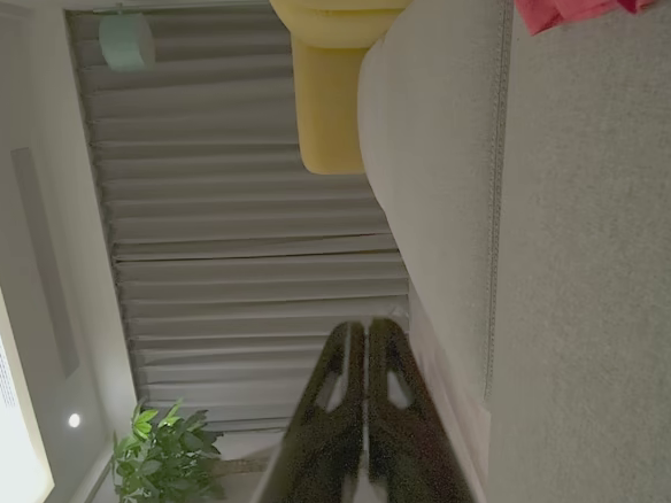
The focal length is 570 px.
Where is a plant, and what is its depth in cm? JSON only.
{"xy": [162, 458], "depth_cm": 336.2}
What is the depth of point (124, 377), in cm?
413.8
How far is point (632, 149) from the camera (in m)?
0.20
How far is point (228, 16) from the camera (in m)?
3.42
